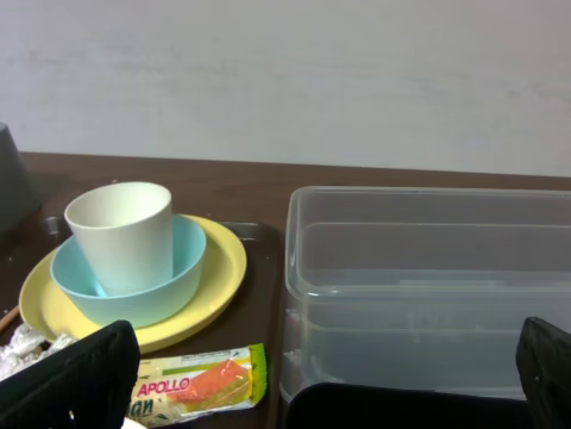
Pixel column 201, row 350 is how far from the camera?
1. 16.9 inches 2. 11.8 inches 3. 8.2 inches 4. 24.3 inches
2
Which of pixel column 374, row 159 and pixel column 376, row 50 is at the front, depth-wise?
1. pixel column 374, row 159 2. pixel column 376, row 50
2
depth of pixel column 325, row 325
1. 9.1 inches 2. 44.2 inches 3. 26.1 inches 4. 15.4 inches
1
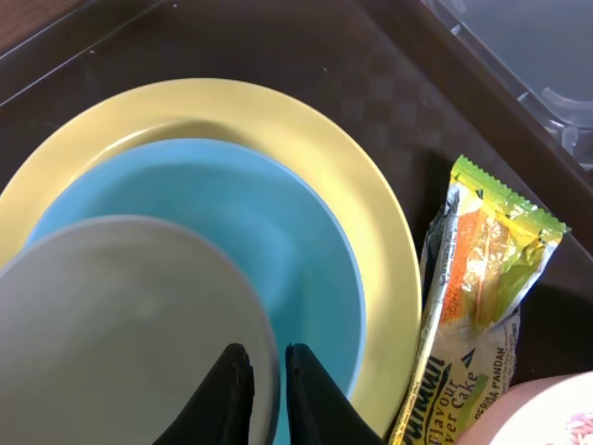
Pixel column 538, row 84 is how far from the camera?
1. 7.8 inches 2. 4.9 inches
1
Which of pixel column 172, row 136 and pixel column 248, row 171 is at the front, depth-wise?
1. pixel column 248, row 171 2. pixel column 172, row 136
1
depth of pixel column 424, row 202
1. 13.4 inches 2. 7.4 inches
2
